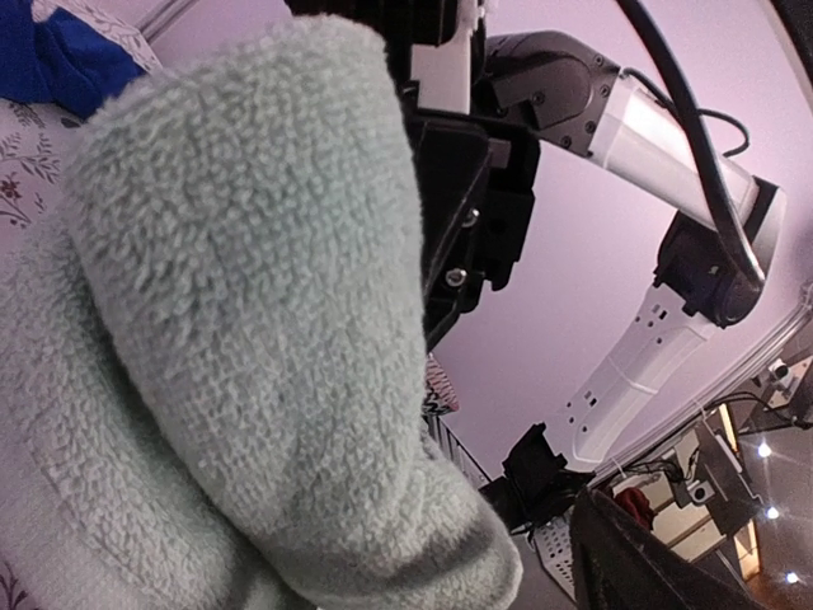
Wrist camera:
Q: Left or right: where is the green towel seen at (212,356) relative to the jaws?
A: left
